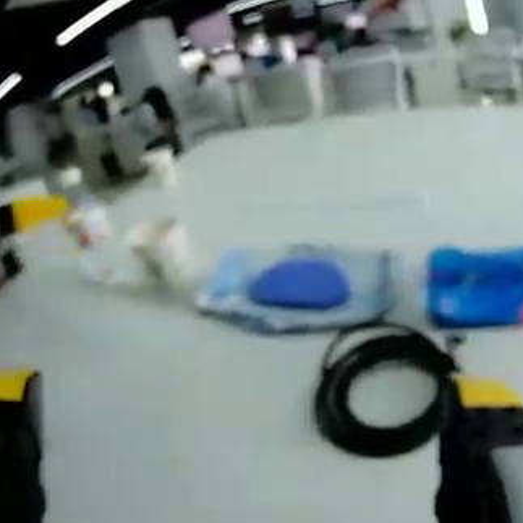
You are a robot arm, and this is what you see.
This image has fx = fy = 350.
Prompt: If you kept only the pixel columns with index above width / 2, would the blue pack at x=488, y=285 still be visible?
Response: Yes

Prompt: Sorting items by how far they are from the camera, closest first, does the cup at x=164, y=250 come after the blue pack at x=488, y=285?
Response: Yes

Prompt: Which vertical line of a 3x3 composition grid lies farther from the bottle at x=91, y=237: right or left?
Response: Right

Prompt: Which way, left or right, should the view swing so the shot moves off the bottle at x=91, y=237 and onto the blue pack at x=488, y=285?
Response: Right

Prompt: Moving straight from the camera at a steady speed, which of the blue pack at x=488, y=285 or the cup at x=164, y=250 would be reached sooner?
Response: The blue pack

